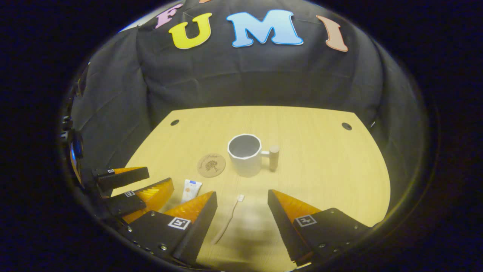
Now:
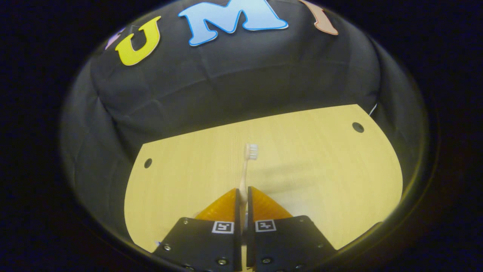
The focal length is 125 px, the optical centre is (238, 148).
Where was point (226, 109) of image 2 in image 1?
[247, 97]
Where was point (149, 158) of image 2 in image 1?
[177, 119]
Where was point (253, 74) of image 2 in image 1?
[272, 75]
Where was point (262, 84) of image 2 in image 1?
[277, 83]
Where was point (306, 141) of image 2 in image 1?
[297, 124]
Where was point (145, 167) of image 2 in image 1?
[171, 125]
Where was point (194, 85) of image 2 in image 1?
[228, 75]
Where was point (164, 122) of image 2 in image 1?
[195, 98]
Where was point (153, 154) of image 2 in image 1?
[181, 117]
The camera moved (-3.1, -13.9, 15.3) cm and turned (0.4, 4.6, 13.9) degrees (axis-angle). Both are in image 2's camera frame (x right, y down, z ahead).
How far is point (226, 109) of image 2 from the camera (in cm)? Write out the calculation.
Match in image 1: (247, 97)
Lens distortion: too large to triangulate
Depth by eye ~ 53.8 cm
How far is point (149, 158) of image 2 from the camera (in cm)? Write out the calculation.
Match in image 1: (177, 119)
Lens distortion: too large to triangulate
Depth by eye ~ 46.3 cm
